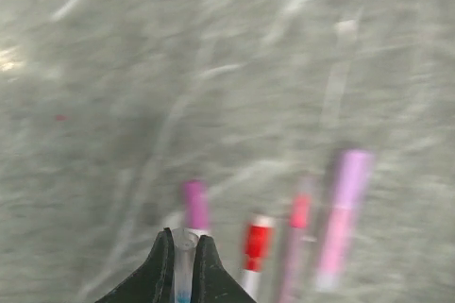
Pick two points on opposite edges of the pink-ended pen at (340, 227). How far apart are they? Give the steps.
Actual size ≈ 11.8 cm
Edge pixels: (327, 290), (358, 149)
Size in the image = √((358 - 327)² + (290 - 149)²) = 144 px
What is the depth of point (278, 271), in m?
0.289
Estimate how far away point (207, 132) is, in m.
0.233
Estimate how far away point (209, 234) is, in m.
0.252
